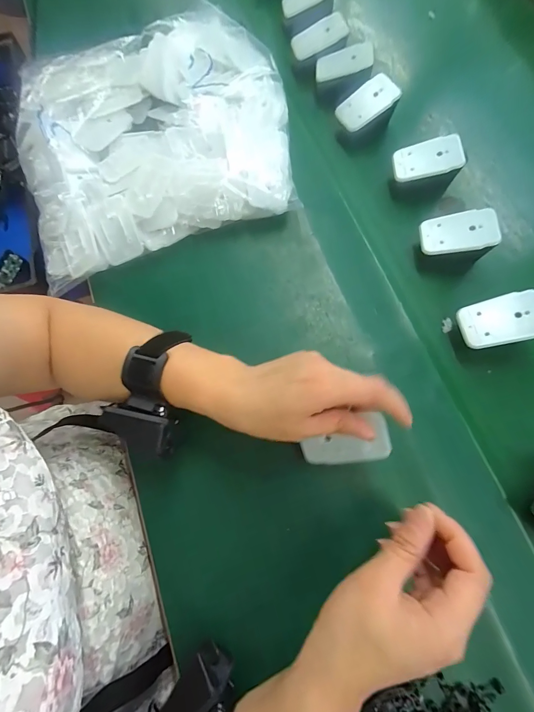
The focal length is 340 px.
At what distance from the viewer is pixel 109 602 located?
0.294m

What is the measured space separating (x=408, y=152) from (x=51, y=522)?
46.8 cm

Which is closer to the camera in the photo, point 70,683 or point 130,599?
point 70,683

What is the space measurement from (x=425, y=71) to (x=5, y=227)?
3.024 ft

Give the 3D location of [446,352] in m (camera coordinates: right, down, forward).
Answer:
(0.176, -0.003, 0.335)

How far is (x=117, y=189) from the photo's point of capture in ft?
1.212

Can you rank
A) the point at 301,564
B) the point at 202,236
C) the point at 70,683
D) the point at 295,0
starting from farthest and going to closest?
the point at 295,0, the point at 202,236, the point at 301,564, the point at 70,683

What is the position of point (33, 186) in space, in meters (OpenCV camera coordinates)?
(-0.262, -0.190, 0.384)

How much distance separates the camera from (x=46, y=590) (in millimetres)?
204

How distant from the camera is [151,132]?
403 millimetres

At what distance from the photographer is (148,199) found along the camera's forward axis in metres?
0.356

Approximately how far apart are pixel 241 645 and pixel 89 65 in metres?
0.600

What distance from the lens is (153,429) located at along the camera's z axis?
0.881 feet

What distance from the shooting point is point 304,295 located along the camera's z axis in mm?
355

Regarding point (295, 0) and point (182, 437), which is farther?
point (295, 0)

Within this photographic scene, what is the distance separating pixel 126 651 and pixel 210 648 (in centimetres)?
12.3

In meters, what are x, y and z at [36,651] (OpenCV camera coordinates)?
(-0.127, 0.163, 0.189)

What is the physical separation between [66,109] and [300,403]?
429 mm

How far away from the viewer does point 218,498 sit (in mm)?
309

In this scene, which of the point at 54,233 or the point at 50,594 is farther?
the point at 54,233

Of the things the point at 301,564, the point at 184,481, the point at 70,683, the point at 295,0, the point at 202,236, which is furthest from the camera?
the point at 295,0

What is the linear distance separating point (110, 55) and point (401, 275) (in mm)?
429

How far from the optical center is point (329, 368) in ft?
0.795
